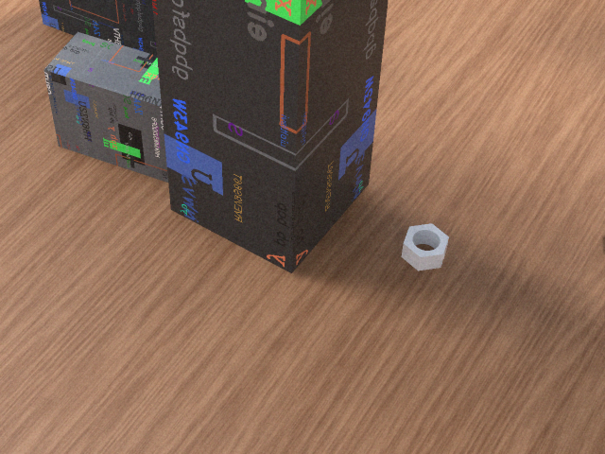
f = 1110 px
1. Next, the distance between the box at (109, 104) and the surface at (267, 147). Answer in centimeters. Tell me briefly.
Approximately 10.3 cm.
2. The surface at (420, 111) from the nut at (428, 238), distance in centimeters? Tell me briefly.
9.4 cm
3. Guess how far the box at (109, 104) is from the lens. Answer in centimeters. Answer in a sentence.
It's 52.6 cm away.
